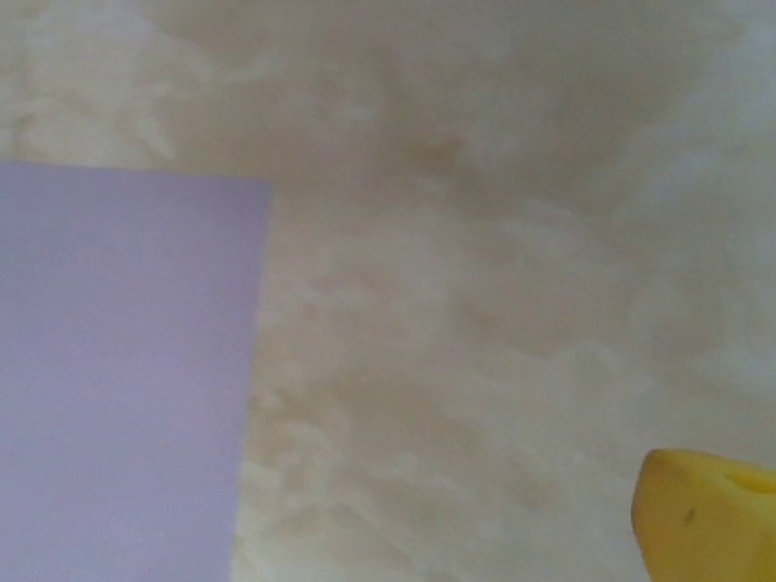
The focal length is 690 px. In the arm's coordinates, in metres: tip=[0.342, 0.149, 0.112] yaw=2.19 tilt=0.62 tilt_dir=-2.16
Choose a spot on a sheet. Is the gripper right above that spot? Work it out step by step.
Sheet: pixel (0, 378)
Going straight down, the gripper lands at: (387, 396)
Offset right in the image: about -0.122 m
Offset up in the image: about 0.002 m
Image right, in the arm's axes = (cos(yaw), sin(yaw)) = (cos(2.19), sin(2.19)) = (-0.580, 0.814)
Image up, in the arm's axes = (-sin(yaw), cos(yaw)) = (-0.814, -0.580)
Move = offset right * image right + offset up * image up = -0.122 * (-0.580, 0.814) + 0.002 * (-0.814, -0.580) = (0.069, -0.100) m
Goal = tip + move = (0.342, 0.149) + (0.069, -0.100) = (0.411, 0.049) m
Distance to move = sqrt(0.069^2 + (-0.100)^2) = 0.121 m
Lined up (within 0.02 m)? 0.121 >= 0.02, so no
